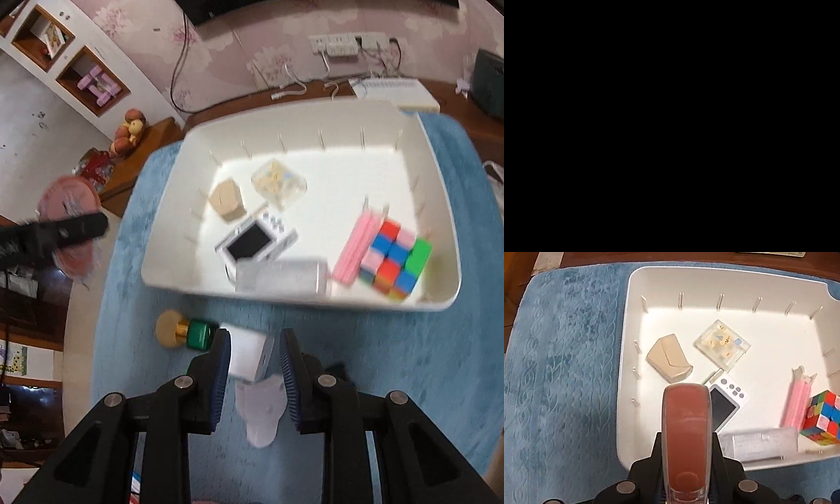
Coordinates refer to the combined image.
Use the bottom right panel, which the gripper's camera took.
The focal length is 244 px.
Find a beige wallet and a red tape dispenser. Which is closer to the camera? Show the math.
Beige wallet: at (670, 356), depth ≈ 30.3 cm
Red tape dispenser: at (687, 430), depth ≈ 7.5 cm
Comparison: 7.5 < 30.3
Answer: red tape dispenser
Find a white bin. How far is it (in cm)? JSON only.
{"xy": [625, 336], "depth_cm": 24.8}
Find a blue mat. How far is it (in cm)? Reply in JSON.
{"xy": [558, 359], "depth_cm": 31.3}
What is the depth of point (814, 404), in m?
0.287
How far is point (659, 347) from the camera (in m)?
0.306
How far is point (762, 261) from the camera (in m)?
0.793
